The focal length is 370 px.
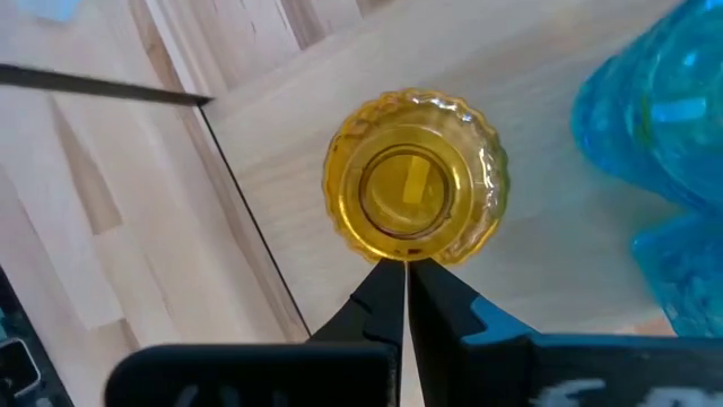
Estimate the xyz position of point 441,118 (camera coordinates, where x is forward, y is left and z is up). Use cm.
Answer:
(10.2, -2.0, 2.4)

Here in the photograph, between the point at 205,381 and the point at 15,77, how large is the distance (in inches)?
5.38

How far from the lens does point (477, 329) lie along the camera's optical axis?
2.42 inches

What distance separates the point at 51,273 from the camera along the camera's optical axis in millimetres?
303

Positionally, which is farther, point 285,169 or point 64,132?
point 64,132

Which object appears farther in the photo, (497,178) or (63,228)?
(63,228)

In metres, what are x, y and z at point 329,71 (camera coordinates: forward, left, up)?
(0.190, 0.021, 0.068)

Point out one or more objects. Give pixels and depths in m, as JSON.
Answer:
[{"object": "teal vase", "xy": [662, 147], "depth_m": 0.098}]

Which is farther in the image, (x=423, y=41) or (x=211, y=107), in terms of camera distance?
(x=211, y=107)

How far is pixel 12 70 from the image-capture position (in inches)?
4.46

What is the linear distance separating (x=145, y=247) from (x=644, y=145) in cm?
31.3

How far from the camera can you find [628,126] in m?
0.111

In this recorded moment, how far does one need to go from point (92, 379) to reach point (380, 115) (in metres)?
0.369

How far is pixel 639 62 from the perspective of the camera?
0.105m

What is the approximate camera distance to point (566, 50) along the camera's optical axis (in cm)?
16.8

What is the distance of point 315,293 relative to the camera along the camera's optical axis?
8.36 inches

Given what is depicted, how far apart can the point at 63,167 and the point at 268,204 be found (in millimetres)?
198

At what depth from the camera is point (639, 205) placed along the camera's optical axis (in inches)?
6.80
